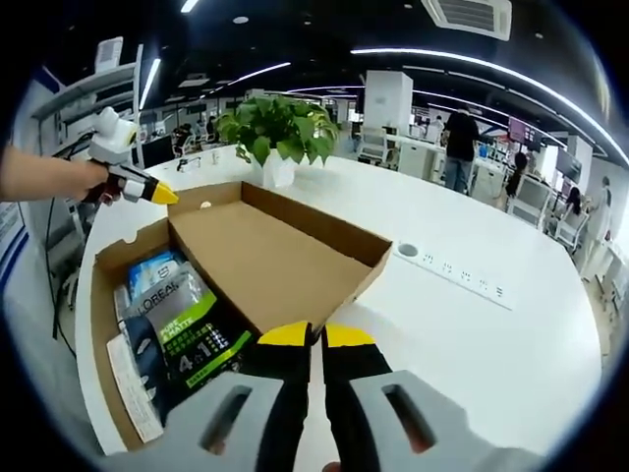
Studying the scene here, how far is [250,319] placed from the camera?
5.63 inches

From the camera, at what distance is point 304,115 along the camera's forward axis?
51.3cm

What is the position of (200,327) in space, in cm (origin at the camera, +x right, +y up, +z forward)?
(-10.1, -8.4, 14.9)

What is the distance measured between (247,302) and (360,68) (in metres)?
6.112

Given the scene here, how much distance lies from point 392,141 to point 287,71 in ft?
13.606

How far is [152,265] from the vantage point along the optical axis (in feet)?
0.826

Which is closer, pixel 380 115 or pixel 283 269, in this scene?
pixel 283 269

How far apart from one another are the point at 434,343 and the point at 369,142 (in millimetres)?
3276

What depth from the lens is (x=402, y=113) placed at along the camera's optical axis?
4.359 meters

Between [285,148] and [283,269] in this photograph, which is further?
[285,148]

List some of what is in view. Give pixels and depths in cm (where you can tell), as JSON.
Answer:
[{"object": "plant", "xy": [280, 128], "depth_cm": 50.1}, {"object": "shoe box", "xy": [103, 324]}, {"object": "lid", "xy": [265, 261], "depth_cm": 21.6}]

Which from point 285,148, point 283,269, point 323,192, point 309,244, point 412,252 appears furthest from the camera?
point 323,192

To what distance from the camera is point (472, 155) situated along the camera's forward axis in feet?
6.007

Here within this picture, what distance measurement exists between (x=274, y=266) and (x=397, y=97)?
5640 mm

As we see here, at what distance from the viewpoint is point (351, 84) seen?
4.814 metres

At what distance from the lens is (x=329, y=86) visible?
5.053 m

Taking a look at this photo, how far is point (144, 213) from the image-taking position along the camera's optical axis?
48.1 cm

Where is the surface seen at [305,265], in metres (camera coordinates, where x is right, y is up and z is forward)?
(-0.010, -0.035, 0.214)
